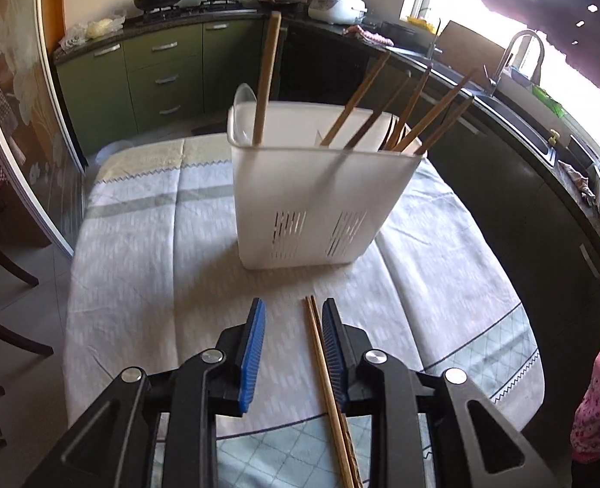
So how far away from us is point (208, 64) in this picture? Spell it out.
one hundred thirty-one centimetres
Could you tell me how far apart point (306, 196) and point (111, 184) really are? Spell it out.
thirty-two centimetres
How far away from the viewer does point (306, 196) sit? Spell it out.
nineteen centimetres
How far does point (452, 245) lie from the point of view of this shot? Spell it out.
thirty-five centimetres
